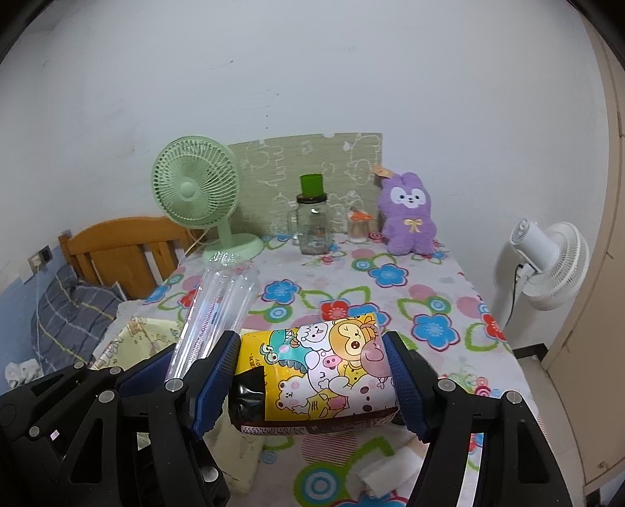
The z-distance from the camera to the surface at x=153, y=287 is 0.865 m.
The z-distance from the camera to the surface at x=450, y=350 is 0.300 m.
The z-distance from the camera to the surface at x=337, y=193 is 0.676 m.
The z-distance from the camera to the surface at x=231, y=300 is 0.136 m.
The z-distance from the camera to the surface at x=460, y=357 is 0.285 m.
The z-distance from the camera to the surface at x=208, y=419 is 0.065 m.
